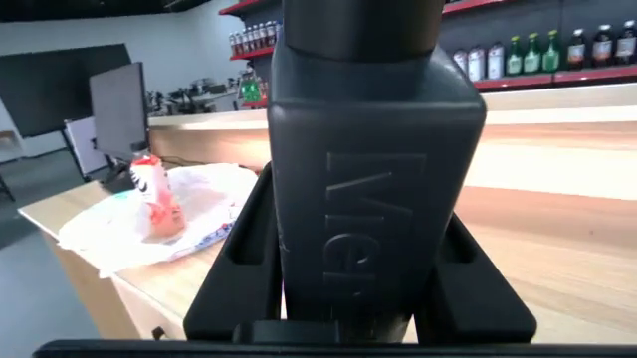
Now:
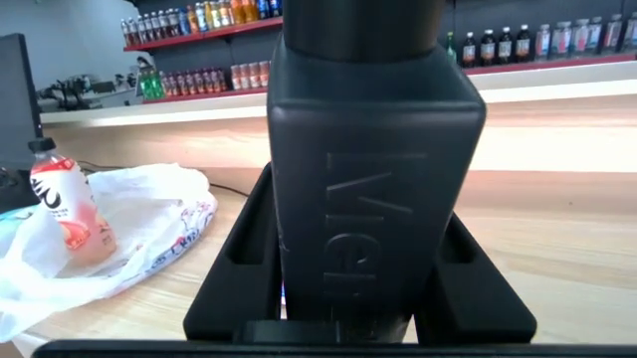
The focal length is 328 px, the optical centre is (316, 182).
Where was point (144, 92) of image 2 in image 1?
[244, 96]
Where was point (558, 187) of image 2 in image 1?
[589, 214]
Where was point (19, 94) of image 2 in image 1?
[138, 106]
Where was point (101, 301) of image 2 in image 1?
[164, 263]
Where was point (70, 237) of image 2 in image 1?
[152, 214]
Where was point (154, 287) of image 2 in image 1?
[199, 259]
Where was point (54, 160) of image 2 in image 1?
[145, 157]
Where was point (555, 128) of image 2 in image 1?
[590, 151]
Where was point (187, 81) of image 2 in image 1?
hidden
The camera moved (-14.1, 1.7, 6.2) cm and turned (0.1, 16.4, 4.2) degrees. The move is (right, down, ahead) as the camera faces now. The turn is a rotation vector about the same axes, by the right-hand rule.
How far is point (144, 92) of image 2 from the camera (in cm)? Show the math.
Same point in image 1: (244, 96)
Lens distortion: small
With the camera's turn undone = (244, 96) rotated by (-0.1, -16.4, -4.2) degrees = (129, 96)
Parallax in x = 129 - 144 = -15 px
Pixels from centre = 129 - 316 = -187 px
Depth = (focal length * move right - pixels from centre * move ahead) / parallax = (328 * (-14.1) - (-187) * 6.2) / (-15) = (-4624.8 - (-1159.4)) / (-15) = -3465.4 / (-15) = 231.0 cm
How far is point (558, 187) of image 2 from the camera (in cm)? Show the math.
Same point in image 1: (589, 214)
Lens distortion: small
With the camera's turn undone = (589, 214) rotated by (-0.1, -16.4, -4.2) degrees = (459, 196)
Parallax in x = 459 - 558 = -99 px
Pixels from centre = 459 - 316 = 143 px
Depth = (focal length * move right - pixels from centre * move ahead) / parallax = (328 * (-14.1) - 143 * 6.2) / (-99) = (-4624.8 - 886.6) / (-99) = -5511.4 / (-99) = 55.7 cm
